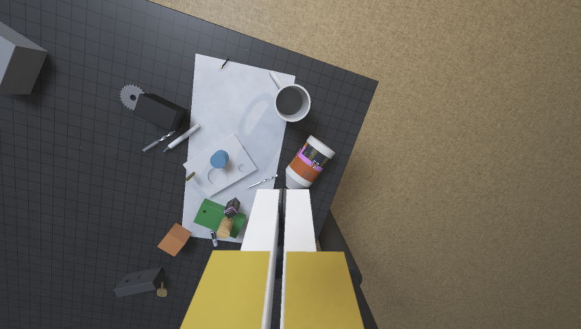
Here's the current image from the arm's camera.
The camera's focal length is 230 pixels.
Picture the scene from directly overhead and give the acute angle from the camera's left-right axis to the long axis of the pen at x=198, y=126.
34°.
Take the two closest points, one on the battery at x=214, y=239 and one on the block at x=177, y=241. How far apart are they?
4.9 cm.
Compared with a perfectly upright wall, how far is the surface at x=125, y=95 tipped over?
90°.
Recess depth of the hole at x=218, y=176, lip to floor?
0.5 cm.
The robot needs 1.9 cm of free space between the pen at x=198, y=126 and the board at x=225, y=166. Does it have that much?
Yes.
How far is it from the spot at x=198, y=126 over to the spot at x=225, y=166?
10.7 cm.
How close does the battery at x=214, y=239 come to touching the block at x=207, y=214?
1.6 cm.
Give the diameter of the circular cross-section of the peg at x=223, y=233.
2.8 cm.
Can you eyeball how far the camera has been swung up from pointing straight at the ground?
18°.
